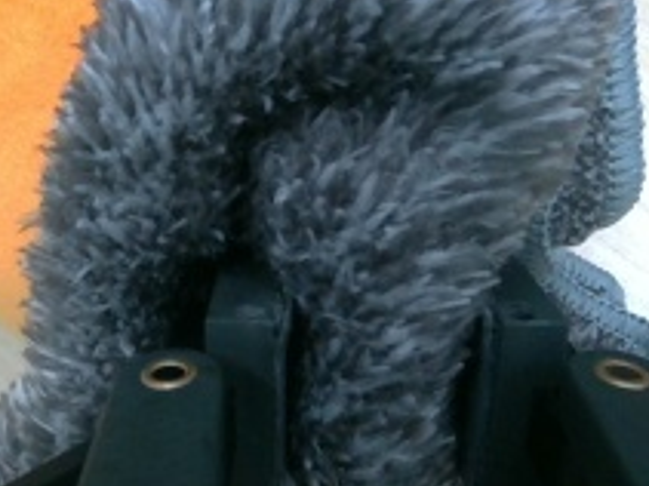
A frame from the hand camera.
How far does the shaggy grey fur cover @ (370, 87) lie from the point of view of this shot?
It's roughly 7.4 cm from the lens.

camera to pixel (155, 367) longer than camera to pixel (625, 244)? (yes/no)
No.

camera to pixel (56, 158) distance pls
About 7.9 cm.

